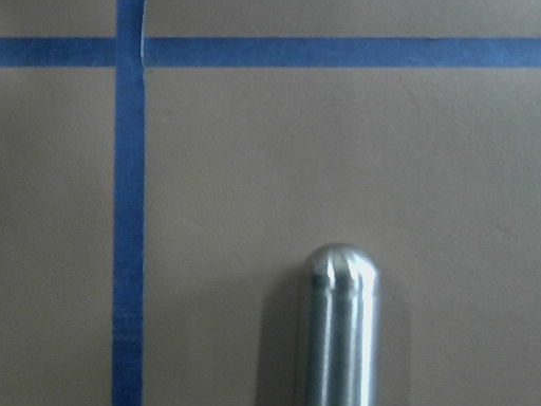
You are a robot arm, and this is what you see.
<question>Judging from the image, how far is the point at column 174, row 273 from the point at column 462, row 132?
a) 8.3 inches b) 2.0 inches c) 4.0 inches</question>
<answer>c</answer>
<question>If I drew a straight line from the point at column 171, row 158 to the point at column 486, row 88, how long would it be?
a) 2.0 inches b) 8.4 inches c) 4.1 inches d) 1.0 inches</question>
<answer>c</answer>
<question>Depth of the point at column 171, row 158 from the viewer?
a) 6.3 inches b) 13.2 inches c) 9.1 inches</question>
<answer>a</answer>
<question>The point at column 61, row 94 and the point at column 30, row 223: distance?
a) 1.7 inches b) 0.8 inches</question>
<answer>a</answer>
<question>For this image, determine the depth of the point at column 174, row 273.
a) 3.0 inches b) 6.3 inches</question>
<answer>b</answer>
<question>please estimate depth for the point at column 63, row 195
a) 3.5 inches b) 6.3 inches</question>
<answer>b</answer>
